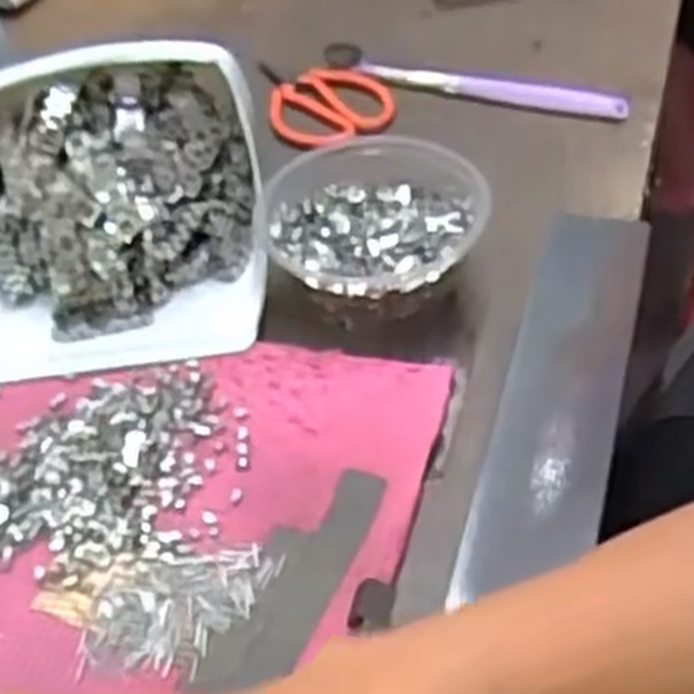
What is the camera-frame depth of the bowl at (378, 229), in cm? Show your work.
Opposite edges: (266, 216), (489, 216)
Real span across the line of sight ≈ 10.5 cm
Span in pixels = 489 − 266 = 223 px
Focal length ≈ 1090 px
Depth = focal length × real span ÷ span in pixels = 1090 × 10.5 ÷ 223 = 51.3 cm
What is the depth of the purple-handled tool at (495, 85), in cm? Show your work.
Opposite edges: (325, 58), (630, 113)
Real span across the line of sight ≈ 17.9 cm
Span in pixels = √((630 − 325)² + (113 − 58)²) = 310 px
Depth = focal length × real span ÷ span in pixels = 1090 × 17.9 ÷ 310 = 62.9 cm
